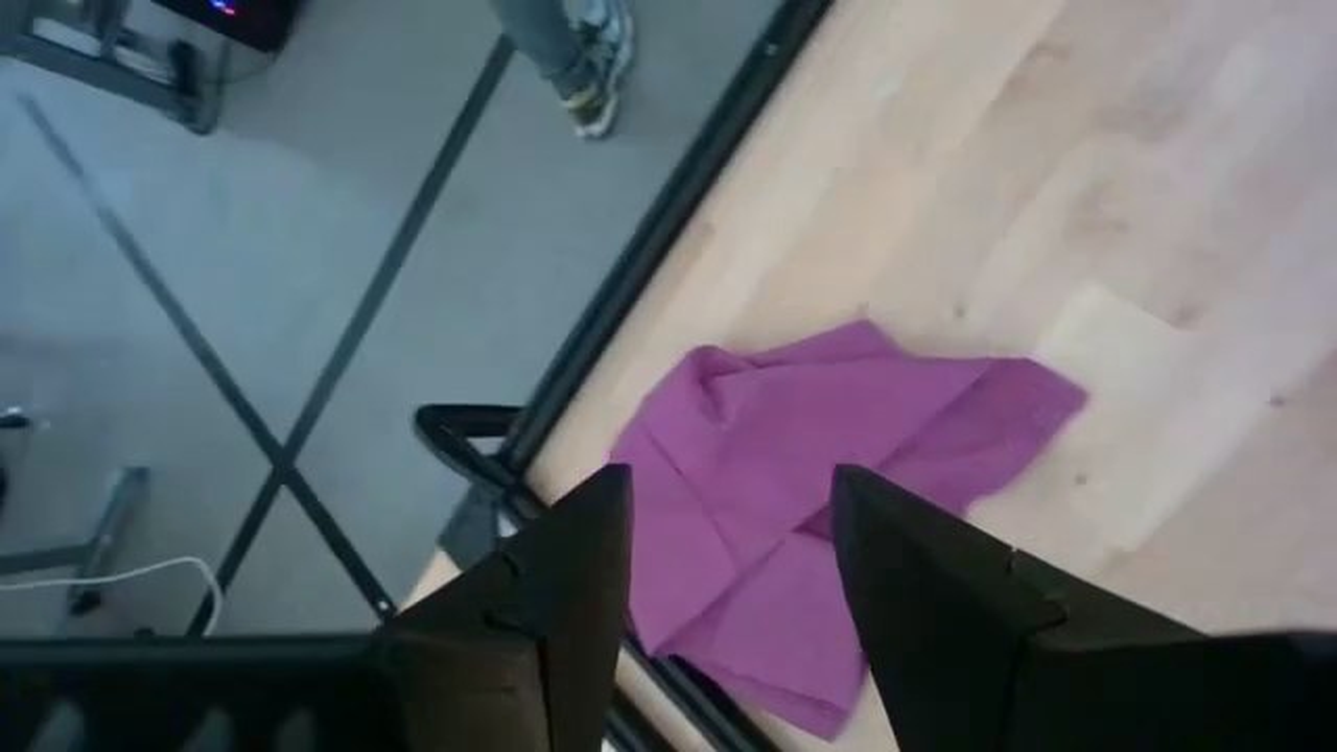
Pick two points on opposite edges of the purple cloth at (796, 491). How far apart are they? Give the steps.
Actual size ~ 21.5 cm
Opposite edges: (677, 652), (900, 352)
Apparent size = sqrt((900 - 677)**2 + (652 - 352)**2) = 374 px
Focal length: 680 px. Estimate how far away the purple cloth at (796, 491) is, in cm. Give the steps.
Depth = focal length * actual size / apparent size = 680 * 21.5 / 374 = 39.1 cm
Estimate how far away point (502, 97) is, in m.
1.616
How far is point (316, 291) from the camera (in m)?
1.914
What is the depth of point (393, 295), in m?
1.759
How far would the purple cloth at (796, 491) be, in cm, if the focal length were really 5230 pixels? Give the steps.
Depth = focal length * actual size / apparent size = 5230 * 21.5 / 374 = 300.7 cm
